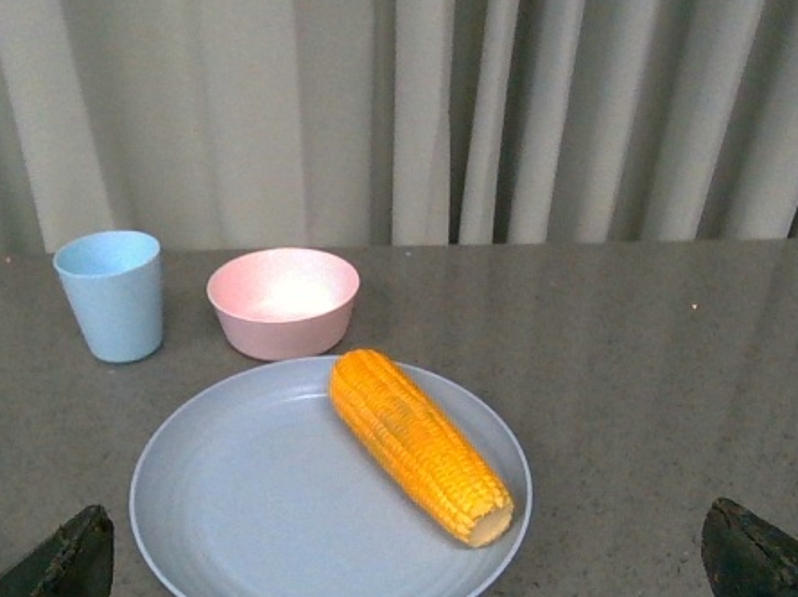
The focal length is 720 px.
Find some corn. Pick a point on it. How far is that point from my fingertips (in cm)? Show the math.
Where the fingertips would meet: pixel (402, 521), depth ≈ 10.0 cm
Corn: pixel (416, 443), depth ≈ 40.6 cm
Forward = object depth - fingertip depth = 40.6 - 10.0 = 30.6 cm
Right of the fingertips ≈ 3.2 cm
Down from the fingertips ≈ 2.4 cm
Total distance = √(forward² + right² + down²) = √(30.6² + 3.2² + 2.4²) = 30.9 cm
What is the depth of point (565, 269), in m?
0.704
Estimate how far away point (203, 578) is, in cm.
37.6
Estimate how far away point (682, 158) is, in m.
0.694
